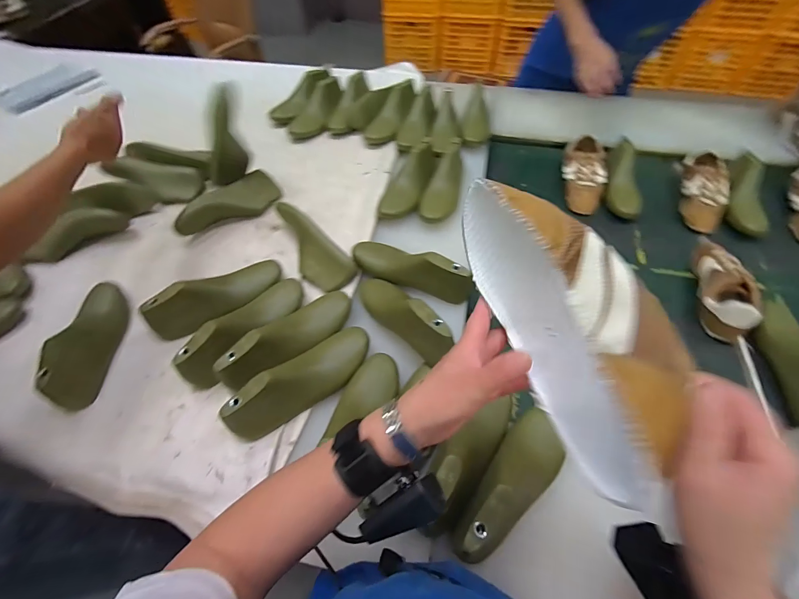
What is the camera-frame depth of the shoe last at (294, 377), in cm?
58.0
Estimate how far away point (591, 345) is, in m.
0.24
